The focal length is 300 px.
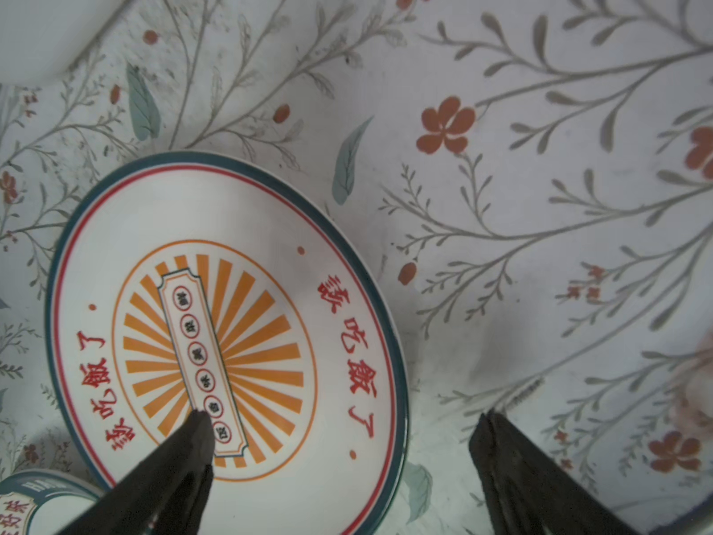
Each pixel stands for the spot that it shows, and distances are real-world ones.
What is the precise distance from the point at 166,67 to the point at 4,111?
112 millimetres

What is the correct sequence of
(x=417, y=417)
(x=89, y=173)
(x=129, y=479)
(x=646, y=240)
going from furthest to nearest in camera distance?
(x=89, y=173)
(x=417, y=417)
(x=646, y=240)
(x=129, y=479)

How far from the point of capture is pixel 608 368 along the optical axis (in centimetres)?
10.8

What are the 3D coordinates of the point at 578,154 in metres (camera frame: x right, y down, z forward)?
(0.074, -0.035, 0.101)

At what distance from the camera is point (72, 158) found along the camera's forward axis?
5.92 inches

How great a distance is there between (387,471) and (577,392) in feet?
0.250

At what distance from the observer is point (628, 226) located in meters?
0.101

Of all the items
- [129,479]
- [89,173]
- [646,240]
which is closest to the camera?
[129,479]

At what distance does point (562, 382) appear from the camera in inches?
4.42

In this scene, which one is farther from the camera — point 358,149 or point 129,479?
point 358,149

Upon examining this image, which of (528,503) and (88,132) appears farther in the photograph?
(88,132)

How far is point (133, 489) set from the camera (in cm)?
6.5

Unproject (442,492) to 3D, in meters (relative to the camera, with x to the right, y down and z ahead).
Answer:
(0.036, 0.089, 0.130)

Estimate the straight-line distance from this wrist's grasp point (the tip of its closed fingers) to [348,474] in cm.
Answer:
4.9

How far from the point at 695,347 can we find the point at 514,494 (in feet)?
0.254

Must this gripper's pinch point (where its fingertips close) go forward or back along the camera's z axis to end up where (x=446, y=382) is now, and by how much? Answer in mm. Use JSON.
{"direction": "forward", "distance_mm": 27}

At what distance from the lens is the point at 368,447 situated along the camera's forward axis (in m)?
0.124

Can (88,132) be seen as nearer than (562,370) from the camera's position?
No

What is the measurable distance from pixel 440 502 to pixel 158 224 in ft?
0.551

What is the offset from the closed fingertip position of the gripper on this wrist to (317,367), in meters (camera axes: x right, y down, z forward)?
(-0.015, -0.009, 0.033)

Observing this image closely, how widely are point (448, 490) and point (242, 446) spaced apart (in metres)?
0.097

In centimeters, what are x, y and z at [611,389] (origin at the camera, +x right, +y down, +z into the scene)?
(9.0, 4.0, 10.9)

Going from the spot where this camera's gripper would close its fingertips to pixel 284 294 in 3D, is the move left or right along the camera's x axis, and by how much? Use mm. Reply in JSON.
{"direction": "left", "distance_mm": 29}

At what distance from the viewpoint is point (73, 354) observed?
6.06 inches

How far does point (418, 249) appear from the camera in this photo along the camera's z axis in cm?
11.7

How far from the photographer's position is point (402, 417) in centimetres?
11.7

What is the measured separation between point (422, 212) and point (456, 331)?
0.045m
